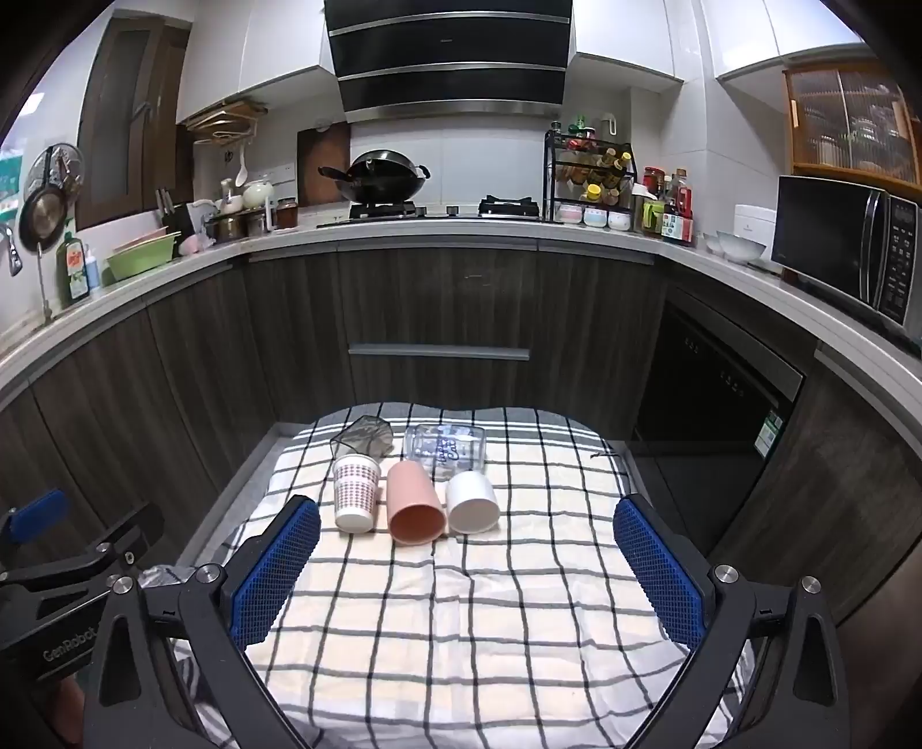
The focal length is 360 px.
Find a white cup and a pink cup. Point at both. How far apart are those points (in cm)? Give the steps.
White cup: pixel (468, 492), depth ≈ 43.1 cm
Pink cup: pixel (404, 524), depth ≈ 43.7 cm
Offset in the image plane ≈ 9.5 cm
Depth offset = 43.7 - 43.1 = 0.6 cm
Straight-line distance = √(offset in the image plane² + depth offset²) = √(9.5² + 0.6²) = 9.5 cm
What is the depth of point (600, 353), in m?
1.064
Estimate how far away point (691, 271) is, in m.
0.748
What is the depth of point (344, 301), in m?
1.038
